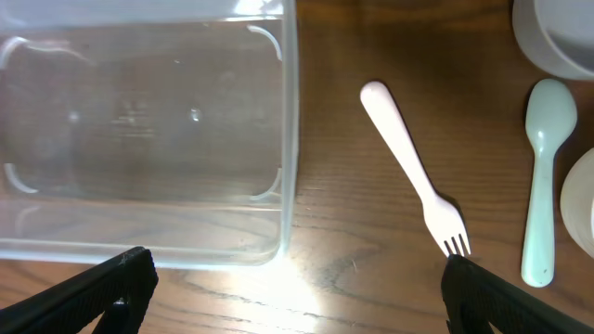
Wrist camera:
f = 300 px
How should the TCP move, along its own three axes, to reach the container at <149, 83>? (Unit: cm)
left 12.9 cm, up 2.8 cm, forward 19.9 cm
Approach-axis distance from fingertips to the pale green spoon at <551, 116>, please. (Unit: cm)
14.3 cm
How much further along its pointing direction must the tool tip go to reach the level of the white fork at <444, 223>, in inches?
4.9 in
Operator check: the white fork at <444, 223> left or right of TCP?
right
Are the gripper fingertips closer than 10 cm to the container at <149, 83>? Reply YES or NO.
NO
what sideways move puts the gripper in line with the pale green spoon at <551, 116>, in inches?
right 7.4 in
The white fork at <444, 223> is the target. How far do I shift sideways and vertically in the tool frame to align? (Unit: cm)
right 11.7 cm, down 6.8 cm
